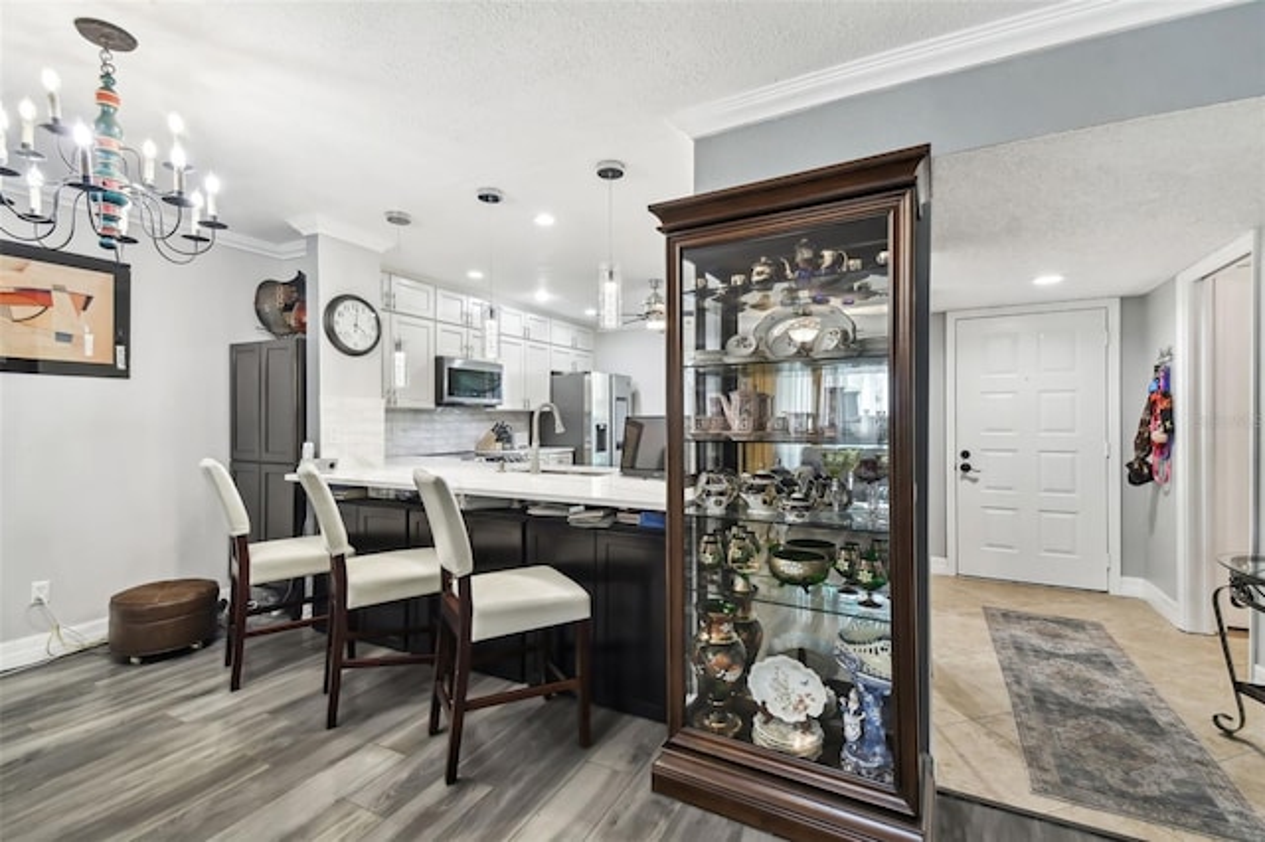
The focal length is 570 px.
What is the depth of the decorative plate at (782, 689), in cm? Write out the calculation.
Edges: (747, 689), (826, 689)
Real span ≈ 27.1 cm
Apparent span = 826 − 747 = 79 px
Depth = focal length × real span ÷ apparent span = 570 × 27.1 ÷ 79 = 195.5 cm
